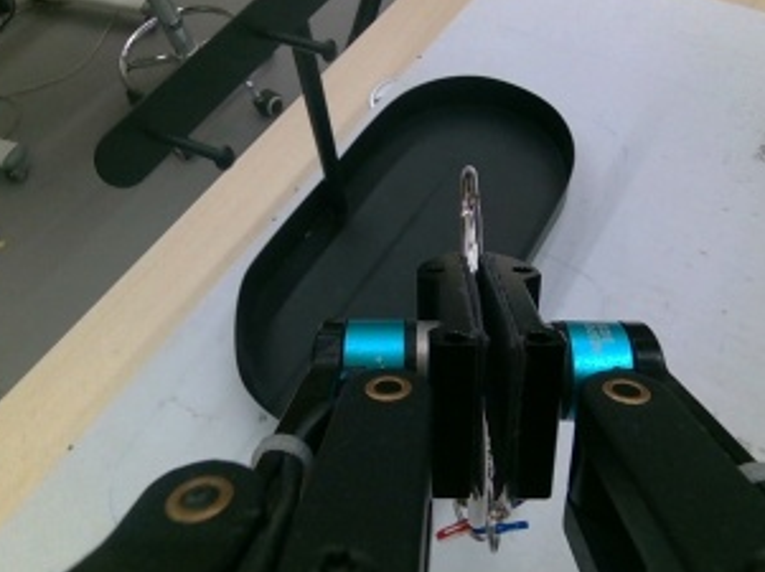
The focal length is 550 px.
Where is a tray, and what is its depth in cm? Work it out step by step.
Pixel: (428, 161)
Endpoints: (237, 320), (557, 117)
Apparent size = √((557 − 237)² + (320 − 117)²) = 379 px
Real size ≈ 27.4 cm
Depth = focal length × real size / apparent size = 550 × 27.4 / 379 = 39.8 cm
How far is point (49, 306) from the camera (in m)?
1.171
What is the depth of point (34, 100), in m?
1.485
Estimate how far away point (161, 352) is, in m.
0.369
